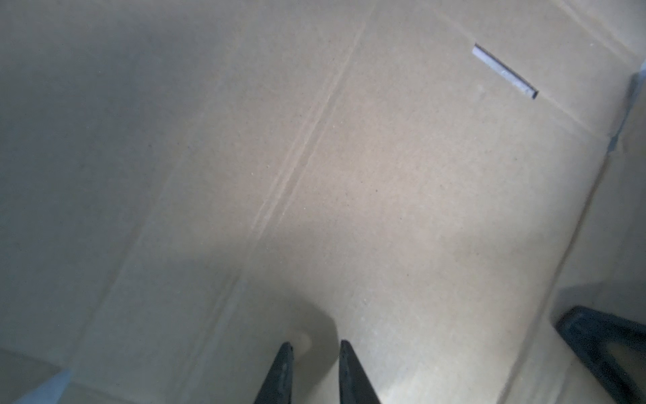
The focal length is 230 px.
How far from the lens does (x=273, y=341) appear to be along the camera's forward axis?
97mm

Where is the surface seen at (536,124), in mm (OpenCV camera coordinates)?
(115, -47, 118)

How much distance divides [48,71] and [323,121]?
0.358ft

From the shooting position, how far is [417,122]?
109mm

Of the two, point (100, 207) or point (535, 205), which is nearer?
point (100, 207)

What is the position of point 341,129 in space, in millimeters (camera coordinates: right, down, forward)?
(13, -39, 104)

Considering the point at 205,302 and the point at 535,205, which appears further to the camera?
the point at 535,205

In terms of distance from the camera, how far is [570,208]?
0.393ft

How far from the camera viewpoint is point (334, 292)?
10.1cm

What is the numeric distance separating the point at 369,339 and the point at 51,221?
0.14 meters

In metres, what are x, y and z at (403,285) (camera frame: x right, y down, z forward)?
(0.042, 0.029, 0.106)

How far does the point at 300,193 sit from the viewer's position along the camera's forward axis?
4.00 inches

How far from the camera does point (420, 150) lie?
0.11 meters

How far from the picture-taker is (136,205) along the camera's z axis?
0.305ft

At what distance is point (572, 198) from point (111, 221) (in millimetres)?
221

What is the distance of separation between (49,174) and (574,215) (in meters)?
0.24

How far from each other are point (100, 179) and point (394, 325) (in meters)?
0.14

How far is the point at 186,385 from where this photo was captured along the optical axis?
0.09 meters

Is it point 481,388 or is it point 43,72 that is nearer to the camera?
point 43,72

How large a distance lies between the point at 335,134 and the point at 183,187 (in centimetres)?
6.9

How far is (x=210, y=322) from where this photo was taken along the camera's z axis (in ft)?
0.32
